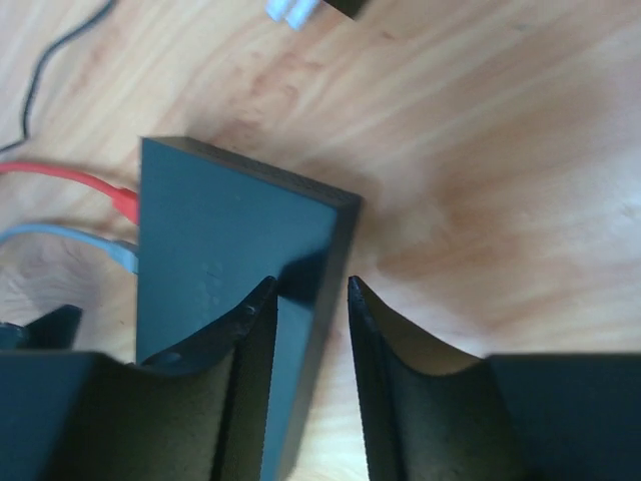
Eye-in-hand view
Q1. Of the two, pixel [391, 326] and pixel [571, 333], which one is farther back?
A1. My answer is pixel [571, 333].

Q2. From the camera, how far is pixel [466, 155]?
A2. Pixel [466, 155] sits about 0.129 m away.

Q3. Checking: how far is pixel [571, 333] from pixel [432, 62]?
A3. About 0.100 m, straight-line.

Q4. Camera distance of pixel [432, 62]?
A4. About 0.127 m from the camera.

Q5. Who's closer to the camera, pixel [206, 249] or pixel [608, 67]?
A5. Pixel [608, 67] is closer.

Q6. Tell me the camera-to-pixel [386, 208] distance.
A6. About 0.147 m.

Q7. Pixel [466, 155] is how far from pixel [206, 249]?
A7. It's about 0.107 m.

